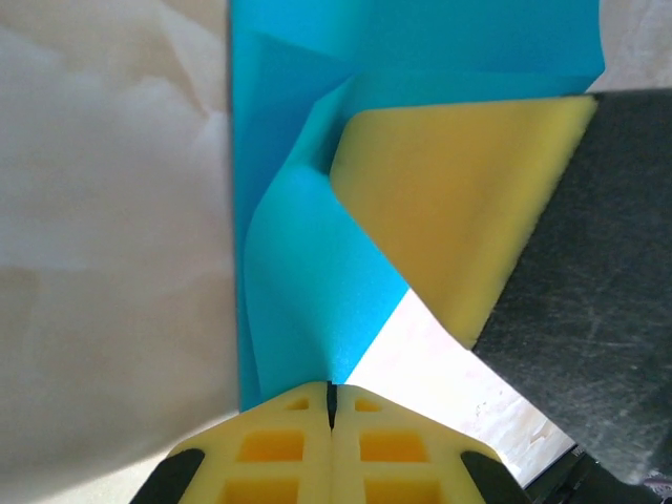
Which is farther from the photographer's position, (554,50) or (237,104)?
(554,50)

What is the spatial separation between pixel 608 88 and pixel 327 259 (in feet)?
0.375

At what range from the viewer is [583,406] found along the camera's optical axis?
0.055 metres

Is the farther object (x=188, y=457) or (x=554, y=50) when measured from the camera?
(x=554, y=50)

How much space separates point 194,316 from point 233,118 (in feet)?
0.120

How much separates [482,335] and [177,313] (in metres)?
0.052

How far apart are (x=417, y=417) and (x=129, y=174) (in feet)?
0.206

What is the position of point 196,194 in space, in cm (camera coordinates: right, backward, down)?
(-2.2, -6.7, -1.0)

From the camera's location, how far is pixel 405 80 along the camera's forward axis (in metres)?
0.082

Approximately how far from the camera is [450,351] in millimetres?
145

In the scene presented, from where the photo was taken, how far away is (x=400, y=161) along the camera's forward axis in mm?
65

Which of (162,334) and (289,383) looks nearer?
(162,334)

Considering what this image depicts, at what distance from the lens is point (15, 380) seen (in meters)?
0.063

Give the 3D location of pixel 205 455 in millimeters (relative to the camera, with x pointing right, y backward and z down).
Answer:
(-19, -63, 30)

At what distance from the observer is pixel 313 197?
81 mm

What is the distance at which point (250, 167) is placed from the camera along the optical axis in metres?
0.071

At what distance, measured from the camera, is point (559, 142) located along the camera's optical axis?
4.8 cm
